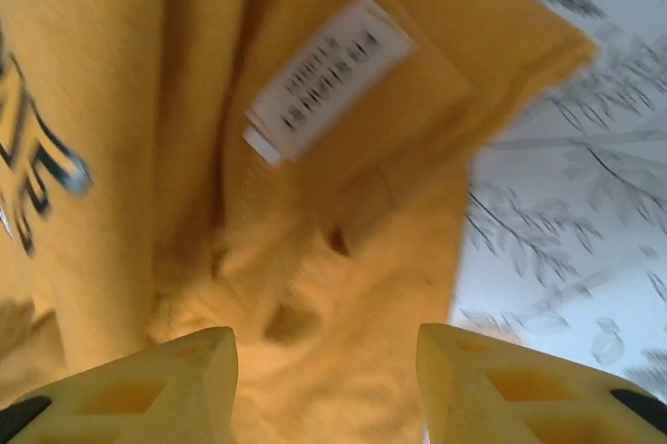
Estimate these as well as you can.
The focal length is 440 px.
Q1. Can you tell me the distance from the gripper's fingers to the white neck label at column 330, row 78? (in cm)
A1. 5.8 centimetres

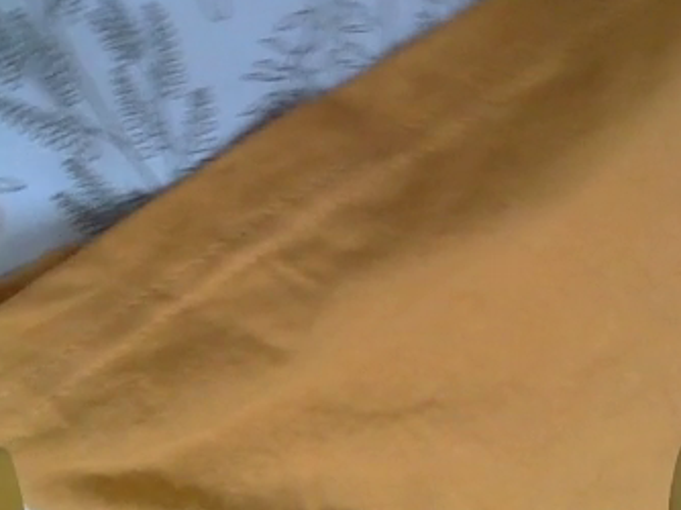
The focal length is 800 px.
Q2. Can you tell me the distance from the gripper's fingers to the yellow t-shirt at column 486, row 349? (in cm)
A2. 11.5 centimetres

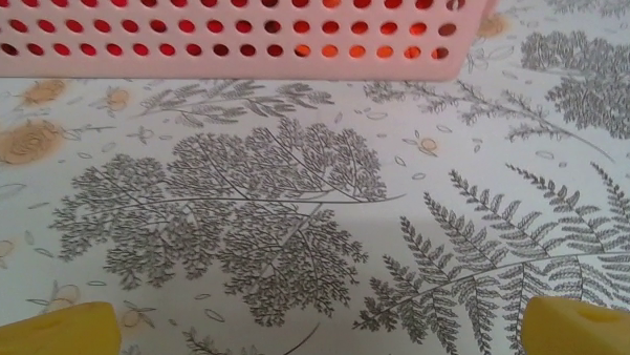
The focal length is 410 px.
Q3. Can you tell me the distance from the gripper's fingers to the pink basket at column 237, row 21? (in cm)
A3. 16.2 centimetres

